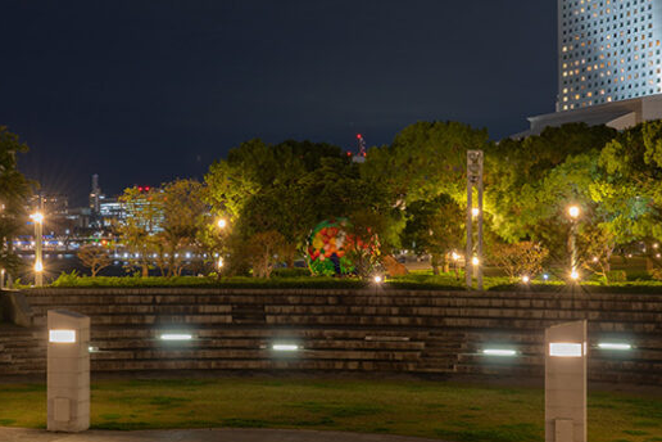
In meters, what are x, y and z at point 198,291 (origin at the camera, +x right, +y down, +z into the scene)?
(-4.95, 2.61, 34.47)

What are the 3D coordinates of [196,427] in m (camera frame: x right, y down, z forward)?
(-3.03, 4.66, 20.87)

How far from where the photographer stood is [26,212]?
41260 millimetres

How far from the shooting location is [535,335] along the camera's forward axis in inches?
1264

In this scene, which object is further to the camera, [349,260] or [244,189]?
[244,189]

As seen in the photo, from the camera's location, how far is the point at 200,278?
39649 mm

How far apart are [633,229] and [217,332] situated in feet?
90.8

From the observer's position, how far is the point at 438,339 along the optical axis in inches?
1284

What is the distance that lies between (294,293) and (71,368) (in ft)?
50.9

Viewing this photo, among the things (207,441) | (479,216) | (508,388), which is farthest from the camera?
(479,216)

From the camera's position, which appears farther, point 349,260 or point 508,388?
point 349,260

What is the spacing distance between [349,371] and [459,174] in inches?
1260

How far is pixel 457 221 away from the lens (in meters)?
56.2

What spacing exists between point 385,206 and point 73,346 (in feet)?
141

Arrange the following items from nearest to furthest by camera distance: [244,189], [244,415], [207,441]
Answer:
[207,441] → [244,415] → [244,189]

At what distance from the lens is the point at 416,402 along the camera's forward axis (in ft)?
82.6

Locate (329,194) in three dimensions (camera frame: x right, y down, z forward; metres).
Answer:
(-0.19, -1.63, 58.64)

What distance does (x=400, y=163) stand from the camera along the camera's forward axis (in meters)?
64.9

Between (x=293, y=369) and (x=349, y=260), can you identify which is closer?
(x=293, y=369)

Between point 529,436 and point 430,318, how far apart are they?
13.0m

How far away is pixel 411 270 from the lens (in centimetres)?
7041

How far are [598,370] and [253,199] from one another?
33.8m

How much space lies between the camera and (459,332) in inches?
1301
